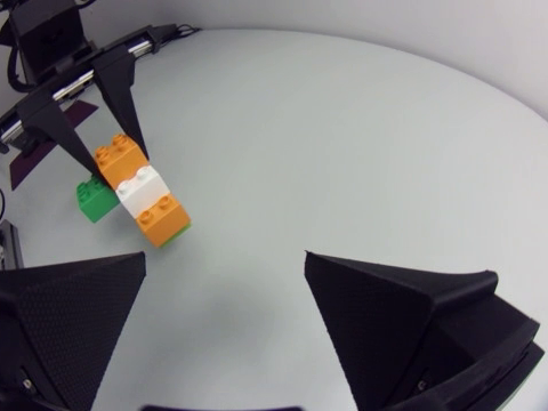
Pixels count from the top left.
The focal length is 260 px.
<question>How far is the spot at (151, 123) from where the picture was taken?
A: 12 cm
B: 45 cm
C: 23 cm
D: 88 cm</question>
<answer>B: 45 cm</answer>
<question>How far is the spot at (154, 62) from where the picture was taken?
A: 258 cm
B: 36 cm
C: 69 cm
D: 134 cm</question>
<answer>C: 69 cm</answer>
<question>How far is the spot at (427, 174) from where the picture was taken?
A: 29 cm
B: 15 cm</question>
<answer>A: 29 cm</answer>
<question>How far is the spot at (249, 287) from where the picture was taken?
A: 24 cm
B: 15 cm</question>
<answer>A: 24 cm</answer>
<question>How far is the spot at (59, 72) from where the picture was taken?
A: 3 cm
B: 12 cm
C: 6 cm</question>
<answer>B: 12 cm</answer>
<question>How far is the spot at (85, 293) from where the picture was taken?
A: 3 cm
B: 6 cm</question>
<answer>B: 6 cm</answer>
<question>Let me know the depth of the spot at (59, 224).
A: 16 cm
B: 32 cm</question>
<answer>B: 32 cm</answer>
